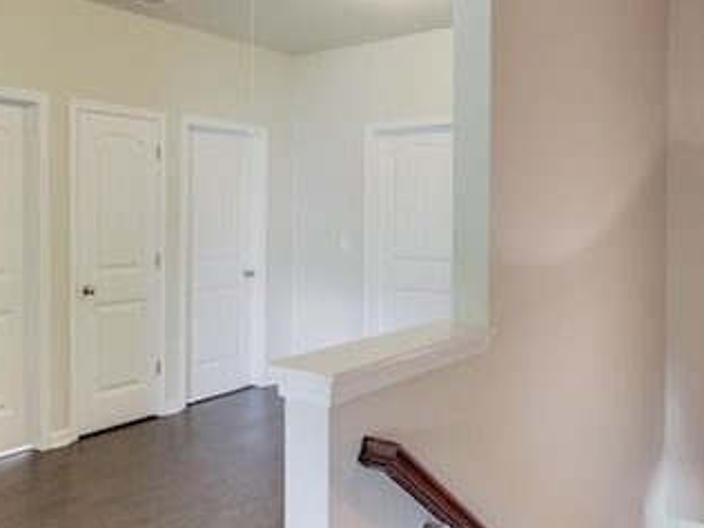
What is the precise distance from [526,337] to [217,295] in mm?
3249

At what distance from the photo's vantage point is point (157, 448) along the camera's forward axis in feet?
13.2

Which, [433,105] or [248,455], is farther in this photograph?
[433,105]

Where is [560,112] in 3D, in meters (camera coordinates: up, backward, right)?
(0.53, -2.38, 0.73)

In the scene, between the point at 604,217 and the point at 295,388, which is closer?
the point at 295,388

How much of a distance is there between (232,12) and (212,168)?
1188 mm

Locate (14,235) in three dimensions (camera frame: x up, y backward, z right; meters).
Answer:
(0.17, -3.80, -1.89)

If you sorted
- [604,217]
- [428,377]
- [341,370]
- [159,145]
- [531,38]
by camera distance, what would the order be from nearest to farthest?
[341,370], [428,377], [531,38], [604,217], [159,145]

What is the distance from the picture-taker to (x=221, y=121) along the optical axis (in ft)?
16.1

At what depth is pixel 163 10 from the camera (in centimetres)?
416

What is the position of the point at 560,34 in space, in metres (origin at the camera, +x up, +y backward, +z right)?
(0.80, -2.35, 0.73)

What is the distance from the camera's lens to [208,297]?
502cm

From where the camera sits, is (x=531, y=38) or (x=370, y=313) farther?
(x=370, y=313)

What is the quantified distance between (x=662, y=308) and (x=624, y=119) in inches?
47.8

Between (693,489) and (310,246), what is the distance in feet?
9.99

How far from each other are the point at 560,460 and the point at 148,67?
135 inches

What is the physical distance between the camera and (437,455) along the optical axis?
182cm

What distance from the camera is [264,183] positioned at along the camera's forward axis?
530cm

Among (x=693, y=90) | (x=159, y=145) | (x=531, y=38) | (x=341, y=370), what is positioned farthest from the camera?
(x=159, y=145)

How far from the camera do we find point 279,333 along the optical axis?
5556 mm

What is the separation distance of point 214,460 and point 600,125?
2.66 metres

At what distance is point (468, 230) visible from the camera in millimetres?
1973

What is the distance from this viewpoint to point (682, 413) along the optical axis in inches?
151
